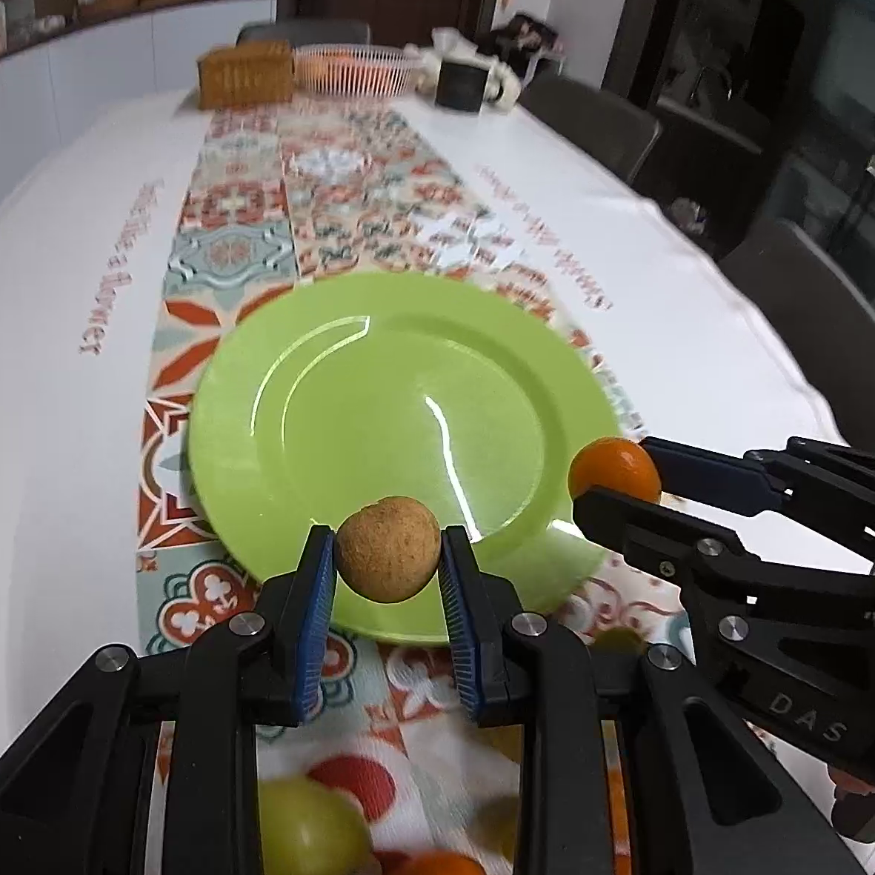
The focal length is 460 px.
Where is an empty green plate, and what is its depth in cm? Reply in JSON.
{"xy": [393, 393], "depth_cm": 24.0}
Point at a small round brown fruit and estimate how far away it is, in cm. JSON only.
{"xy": [388, 556], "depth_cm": 10.5}
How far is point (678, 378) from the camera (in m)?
0.288
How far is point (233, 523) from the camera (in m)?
0.172
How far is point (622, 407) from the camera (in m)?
0.263
